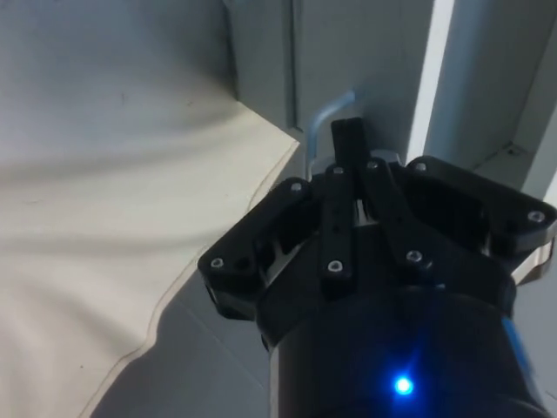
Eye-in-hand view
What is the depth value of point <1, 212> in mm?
About 469 millimetres.

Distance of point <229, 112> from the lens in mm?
About 597 millimetres.

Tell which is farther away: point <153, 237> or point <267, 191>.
Point <267, 191>.

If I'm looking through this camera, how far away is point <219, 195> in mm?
About 663 millimetres.

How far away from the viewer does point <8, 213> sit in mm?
About 475 millimetres.

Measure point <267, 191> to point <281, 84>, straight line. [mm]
About 250 millimetres.

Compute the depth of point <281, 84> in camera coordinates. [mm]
About 499 millimetres.

